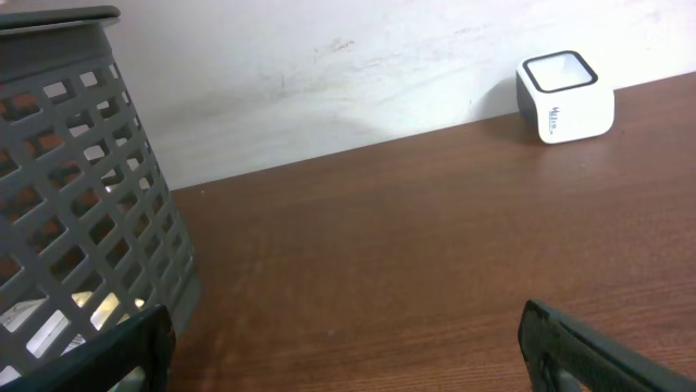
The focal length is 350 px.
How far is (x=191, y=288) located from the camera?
0.36 meters

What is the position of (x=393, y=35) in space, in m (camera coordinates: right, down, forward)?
(0.067, -0.249, 0.541)

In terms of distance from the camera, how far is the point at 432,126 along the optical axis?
61.3cm

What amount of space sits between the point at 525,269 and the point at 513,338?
7.3cm

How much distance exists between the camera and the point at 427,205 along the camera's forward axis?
1.414ft

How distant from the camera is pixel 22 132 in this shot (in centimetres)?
20.8

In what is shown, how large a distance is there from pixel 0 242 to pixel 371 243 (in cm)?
30.0

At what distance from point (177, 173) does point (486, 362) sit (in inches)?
24.97

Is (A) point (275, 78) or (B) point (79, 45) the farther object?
(A) point (275, 78)

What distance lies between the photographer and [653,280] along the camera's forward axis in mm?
270

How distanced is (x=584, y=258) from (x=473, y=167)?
0.20 m

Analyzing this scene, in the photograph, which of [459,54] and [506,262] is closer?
[506,262]

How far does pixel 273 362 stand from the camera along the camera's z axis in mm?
297

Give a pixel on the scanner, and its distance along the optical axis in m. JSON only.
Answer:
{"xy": [564, 96], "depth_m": 0.446}

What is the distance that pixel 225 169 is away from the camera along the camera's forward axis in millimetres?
674

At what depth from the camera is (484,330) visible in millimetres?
272

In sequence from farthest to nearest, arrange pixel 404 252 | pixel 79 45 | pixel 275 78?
pixel 275 78, pixel 404 252, pixel 79 45

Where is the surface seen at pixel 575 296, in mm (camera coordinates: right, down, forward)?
(178, 78, 276)
